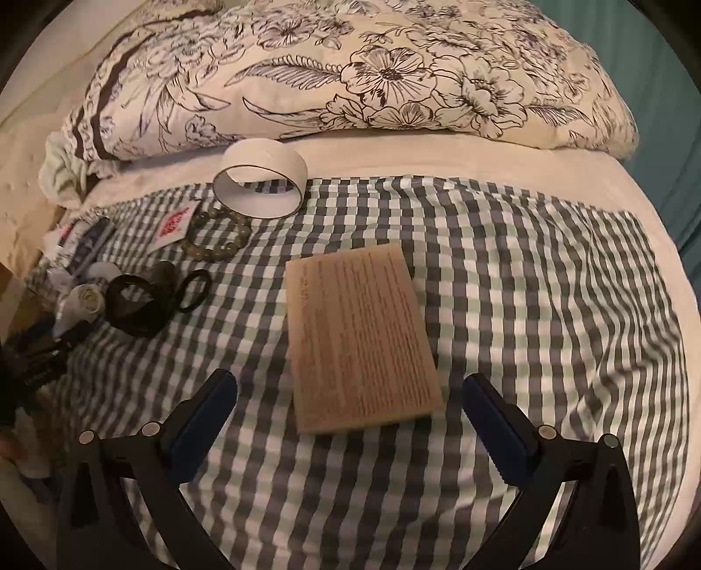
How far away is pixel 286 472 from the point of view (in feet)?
0.42

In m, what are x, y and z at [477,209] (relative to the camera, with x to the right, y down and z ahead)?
(0.093, -0.063, 0.177)

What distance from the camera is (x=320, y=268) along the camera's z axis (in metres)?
0.16

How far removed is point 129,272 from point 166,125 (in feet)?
0.63

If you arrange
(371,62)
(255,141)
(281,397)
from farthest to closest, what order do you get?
(371,62), (255,141), (281,397)

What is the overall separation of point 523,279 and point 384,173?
0.547ft

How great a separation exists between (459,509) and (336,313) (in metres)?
0.13

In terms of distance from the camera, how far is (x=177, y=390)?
15.8 cm

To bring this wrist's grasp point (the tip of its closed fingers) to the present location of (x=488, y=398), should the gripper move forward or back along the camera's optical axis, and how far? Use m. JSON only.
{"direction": "back", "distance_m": 0.046}

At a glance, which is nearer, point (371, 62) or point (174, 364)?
point (174, 364)

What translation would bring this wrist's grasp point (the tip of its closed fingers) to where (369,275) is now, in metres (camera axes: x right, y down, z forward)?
(0.010, -0.047, 0.024)

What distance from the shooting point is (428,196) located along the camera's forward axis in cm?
19.5

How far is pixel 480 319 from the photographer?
16.0 centimetres

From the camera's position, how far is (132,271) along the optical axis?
22.2cm

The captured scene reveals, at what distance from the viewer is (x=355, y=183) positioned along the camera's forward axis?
234 mm

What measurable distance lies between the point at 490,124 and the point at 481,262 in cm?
21.6

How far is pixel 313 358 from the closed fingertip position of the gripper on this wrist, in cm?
2.1

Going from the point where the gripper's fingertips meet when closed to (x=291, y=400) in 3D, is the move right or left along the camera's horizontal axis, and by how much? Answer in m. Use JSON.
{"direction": "left", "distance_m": 0.037}

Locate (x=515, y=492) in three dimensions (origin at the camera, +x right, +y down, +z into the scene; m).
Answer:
(0.095, 0.115, 0.103)

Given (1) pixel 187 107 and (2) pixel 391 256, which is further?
(1) pixel 187 107

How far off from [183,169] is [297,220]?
0.26 meters

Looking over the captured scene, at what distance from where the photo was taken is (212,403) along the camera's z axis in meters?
0.08

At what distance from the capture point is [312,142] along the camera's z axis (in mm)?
293

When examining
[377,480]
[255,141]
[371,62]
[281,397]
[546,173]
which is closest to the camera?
[377,480]

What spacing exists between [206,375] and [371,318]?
4.77 inches

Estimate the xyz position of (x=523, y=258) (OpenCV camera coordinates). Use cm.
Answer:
(11.8, -2.4, 15.7)

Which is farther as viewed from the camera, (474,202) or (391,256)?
(474,202)
